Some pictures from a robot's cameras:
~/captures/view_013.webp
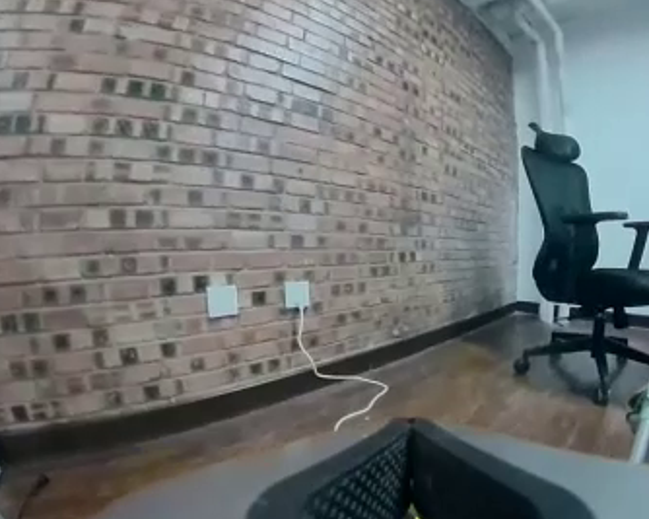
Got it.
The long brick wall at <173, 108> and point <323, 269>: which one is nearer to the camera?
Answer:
The long brick wall at <173, 108>
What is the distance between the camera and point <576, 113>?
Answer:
153.2cm
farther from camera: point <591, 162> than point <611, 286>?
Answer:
Yes
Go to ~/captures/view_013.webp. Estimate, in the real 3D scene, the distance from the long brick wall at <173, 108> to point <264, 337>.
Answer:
75.9cm
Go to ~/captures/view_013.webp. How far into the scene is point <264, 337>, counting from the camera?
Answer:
98.8cm
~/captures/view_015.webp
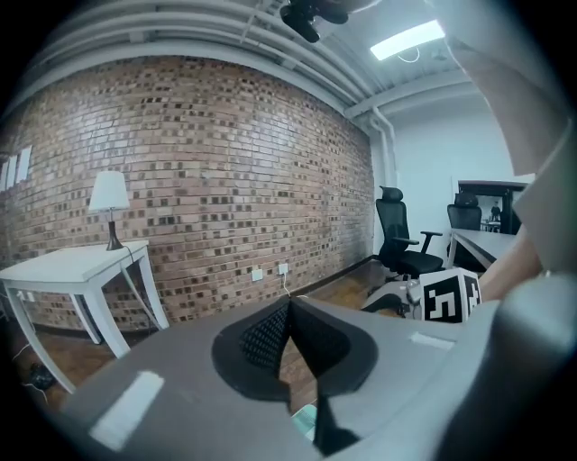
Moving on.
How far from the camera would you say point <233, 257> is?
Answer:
96.3cm
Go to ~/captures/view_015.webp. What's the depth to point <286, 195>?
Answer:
118.5cm
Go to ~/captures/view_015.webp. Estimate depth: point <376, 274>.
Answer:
171.0cm
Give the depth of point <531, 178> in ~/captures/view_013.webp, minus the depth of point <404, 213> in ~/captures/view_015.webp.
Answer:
-25.0cm
